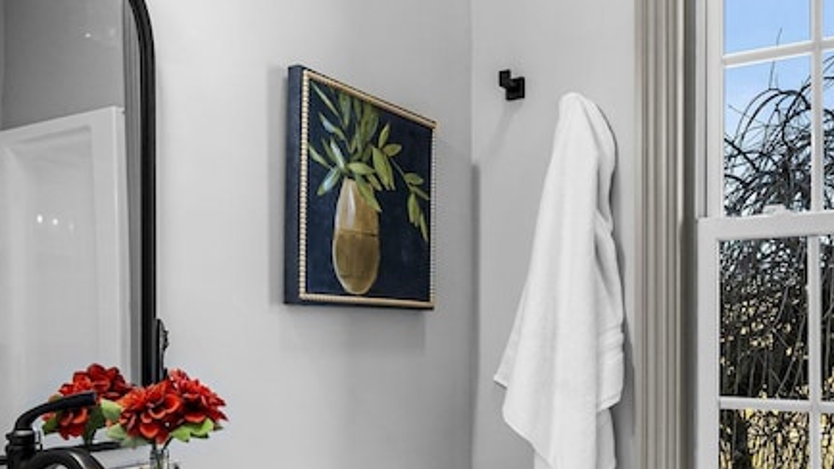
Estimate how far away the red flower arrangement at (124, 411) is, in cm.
111.9
